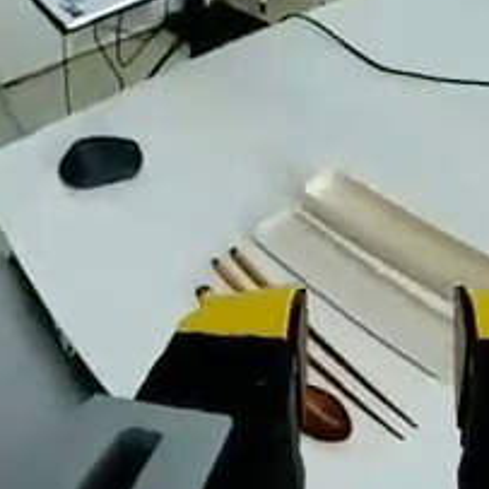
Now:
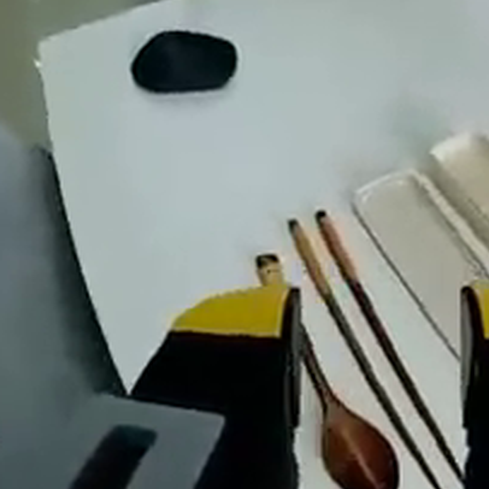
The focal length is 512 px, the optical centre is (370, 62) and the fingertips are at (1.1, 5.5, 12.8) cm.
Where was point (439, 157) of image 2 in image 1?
[312, 193]
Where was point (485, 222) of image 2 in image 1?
[359, 232]
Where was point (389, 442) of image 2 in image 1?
[335, 397]
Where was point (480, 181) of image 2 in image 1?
[347, 204]
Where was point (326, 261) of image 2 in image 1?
[246, 282]
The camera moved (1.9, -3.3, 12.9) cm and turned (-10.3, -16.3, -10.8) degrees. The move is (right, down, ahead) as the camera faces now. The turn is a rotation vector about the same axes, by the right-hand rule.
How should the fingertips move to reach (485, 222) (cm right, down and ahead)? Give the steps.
In image 1: (359, 232)
Lens distortion: significant, but it mostly cancels in the depth
Without the rotation = (359, 232) rotated by (10.3, 16.3, 10.8) degrees = (481, 146)
Disparity in y = 146 - 222 = -76 px
Pixels from centre = 146 - 62 = 84 px
Depth = (focal length × move down - pixels from centre × move ahead) / disparity = (512 × (-3.3) - 84 × 12.9) / (-76) = (-1689.6 - 1083.6) / (-76) = -2773.2 / (-76) = 36.5 cm
Right of the camera ≈ 8.6 cm
Down from the camera ≈ 12.1 cm
Offset = (right, down, depth) - fingertips = (8.6, 12.1, 36.5) - (1.1, 5.5, 12.8) = (7.5, 6.6, 23.7) cm
Is that point where the fingertips would close? no
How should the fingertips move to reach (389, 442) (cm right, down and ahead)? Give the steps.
In image 1: (335, 397)
Lens distortion: too large to triangulate
Depth ≈ 23.9 cm
Right of the camera ≈ 1.1 cm
Down from the camera ≈ 22.3 cm
Offset = (right, down, depth) - fingertips = (1.1, 22.3, 23.9) - (1.1, 5.5, 12.8) = (0.0, 16.8, 11.1) cm
Is that point where the fingertips would close? no
